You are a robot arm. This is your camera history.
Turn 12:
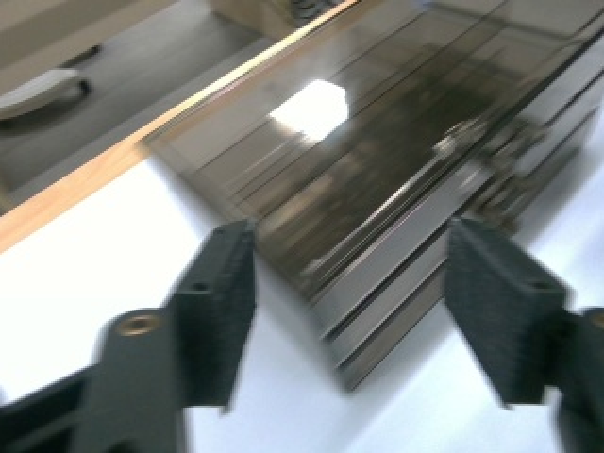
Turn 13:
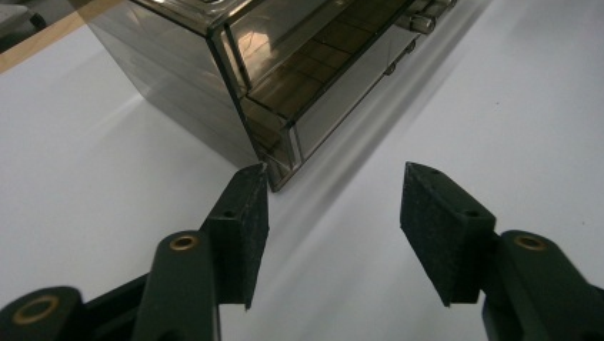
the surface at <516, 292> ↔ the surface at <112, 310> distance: 3 inches
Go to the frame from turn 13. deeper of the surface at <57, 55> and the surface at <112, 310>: The surface at <57, 55>
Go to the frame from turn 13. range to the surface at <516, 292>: 2 inches
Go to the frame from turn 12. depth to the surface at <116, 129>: 59 inches
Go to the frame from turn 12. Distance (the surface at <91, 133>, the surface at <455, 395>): 63 inches
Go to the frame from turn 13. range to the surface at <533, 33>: 9 inches
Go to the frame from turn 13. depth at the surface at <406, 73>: 9 inches
